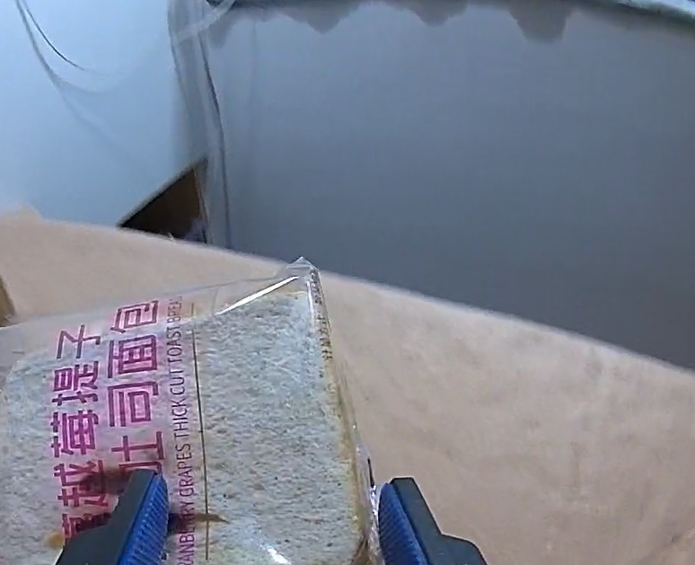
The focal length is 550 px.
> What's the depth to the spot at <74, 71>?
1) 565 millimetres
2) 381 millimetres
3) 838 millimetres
1
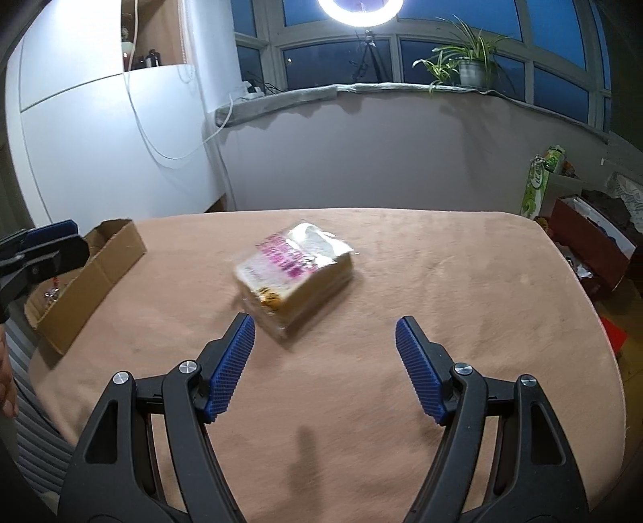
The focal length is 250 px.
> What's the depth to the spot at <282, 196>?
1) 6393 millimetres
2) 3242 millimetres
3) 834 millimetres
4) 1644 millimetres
3
